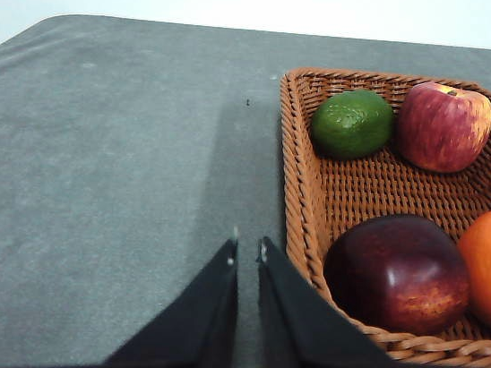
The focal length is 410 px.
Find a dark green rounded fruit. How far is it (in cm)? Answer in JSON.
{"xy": [352, 124], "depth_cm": 33.0}
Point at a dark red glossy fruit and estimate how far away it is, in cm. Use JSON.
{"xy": [397, 271], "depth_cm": 18.8}
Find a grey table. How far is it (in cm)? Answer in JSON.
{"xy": [106, 171], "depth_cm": 34.4}
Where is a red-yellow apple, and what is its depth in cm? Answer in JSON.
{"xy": [442, 125], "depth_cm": 31.8}
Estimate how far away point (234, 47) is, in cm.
63.6
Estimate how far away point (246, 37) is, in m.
0.688
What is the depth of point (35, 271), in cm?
25.2
